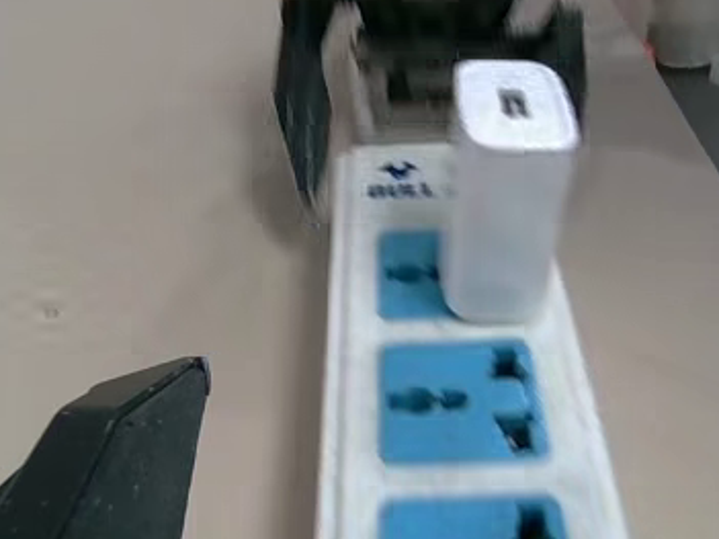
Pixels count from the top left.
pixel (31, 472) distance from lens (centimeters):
7.1
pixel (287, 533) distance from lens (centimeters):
17.5
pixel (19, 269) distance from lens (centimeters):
25.2
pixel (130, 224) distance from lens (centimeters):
26.8
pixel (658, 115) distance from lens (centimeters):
30.9
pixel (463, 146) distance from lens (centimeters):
15.9
